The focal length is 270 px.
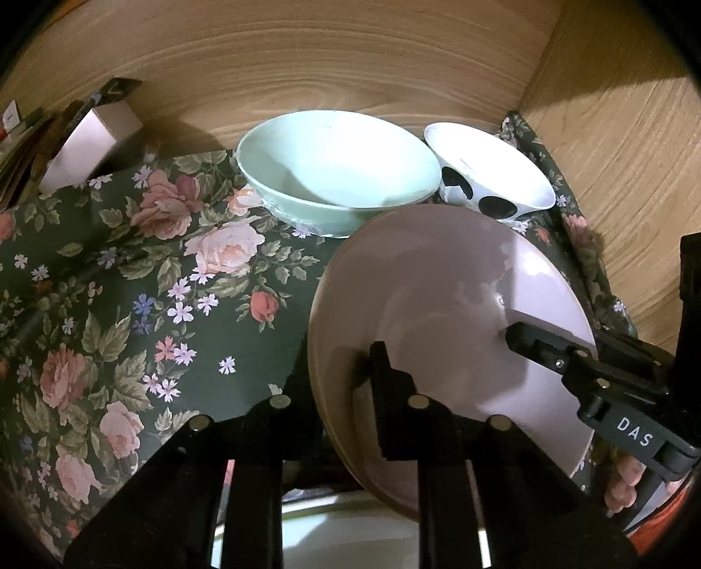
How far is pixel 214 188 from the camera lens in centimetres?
17.6

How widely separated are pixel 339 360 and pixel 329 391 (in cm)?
1.8

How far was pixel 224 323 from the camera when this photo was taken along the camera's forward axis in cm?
13.8

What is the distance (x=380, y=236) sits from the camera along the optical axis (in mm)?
123

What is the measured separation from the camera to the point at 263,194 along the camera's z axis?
14.2cm

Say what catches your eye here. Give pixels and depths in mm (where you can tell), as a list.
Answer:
- small box (92, 145)
- mint green bowl (338, 166): 224 mm
- pale pink plate (447, 298): 153 mm
- pale dish (333, 525)
- floral cloth (132, 285): 134 mm

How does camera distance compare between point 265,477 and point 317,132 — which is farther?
point 317,132

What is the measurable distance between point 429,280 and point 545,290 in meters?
0.078

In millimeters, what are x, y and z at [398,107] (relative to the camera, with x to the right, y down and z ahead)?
(50, -183, 235)

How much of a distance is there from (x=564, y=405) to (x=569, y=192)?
246 millimetres

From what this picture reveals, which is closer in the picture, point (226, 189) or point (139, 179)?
point (139, 179)

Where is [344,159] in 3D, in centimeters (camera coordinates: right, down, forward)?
(-0.5, -11.0, 22.4)

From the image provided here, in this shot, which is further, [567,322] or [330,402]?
[567,322]

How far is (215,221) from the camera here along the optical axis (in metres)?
0.180

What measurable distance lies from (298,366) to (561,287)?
162 millimetres

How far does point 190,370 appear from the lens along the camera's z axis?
121 millimetres

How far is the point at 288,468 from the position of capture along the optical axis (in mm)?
104

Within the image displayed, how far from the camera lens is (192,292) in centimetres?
14.2
